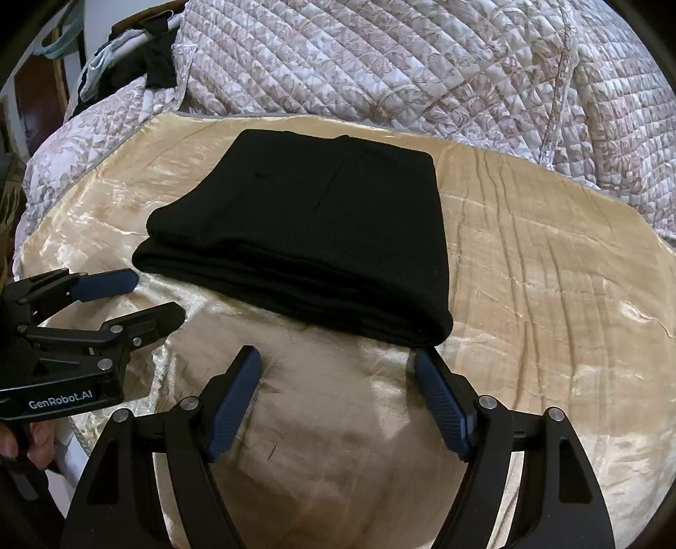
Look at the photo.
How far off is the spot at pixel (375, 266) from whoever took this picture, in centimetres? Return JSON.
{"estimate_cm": 11.4}

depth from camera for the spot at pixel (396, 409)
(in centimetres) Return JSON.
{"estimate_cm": 9.8}

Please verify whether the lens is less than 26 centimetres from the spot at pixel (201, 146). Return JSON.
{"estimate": false}

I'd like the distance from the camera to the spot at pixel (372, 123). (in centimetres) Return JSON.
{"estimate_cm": 37.6}

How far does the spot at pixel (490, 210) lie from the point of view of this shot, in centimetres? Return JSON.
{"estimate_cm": 19.4}

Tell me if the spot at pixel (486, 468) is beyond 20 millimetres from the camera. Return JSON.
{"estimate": true}

